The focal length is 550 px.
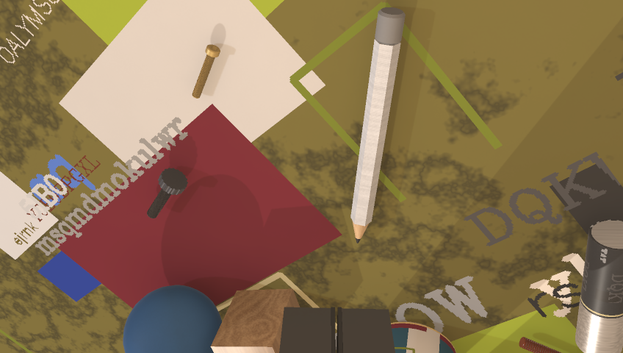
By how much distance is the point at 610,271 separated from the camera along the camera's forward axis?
236mm

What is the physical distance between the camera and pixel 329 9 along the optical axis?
0.724ft

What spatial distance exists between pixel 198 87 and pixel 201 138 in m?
0.031

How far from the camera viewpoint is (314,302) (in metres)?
0.320

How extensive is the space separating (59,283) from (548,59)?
32.6cm

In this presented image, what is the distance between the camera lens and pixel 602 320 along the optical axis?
252 millimetres

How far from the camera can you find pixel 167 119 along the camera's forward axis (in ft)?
0.886

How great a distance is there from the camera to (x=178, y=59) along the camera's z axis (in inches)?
9.82

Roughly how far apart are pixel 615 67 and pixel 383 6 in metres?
0.091

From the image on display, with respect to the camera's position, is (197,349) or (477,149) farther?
(197,349)

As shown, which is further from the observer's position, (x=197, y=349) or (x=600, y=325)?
(x=197, y=349)

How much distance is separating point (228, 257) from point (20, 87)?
141 millimetres

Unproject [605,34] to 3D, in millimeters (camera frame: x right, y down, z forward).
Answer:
(109, -52, 202)

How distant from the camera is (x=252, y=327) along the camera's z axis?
300mm

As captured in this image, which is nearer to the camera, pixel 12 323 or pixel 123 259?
pixel 123 259

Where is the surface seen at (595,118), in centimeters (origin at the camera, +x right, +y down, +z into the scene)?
(11.5, -2.3, 22.1)

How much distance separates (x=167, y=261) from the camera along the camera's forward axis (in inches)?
12.98

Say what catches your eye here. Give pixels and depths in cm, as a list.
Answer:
- bolt [206,69]: 24.4 cm
- pencil [376,115]: 23.1 cm
- ball [172,322]: 29.7 cm
- block [254,321]: 30.3 cm
- battery [602,290]: 24.3 cm
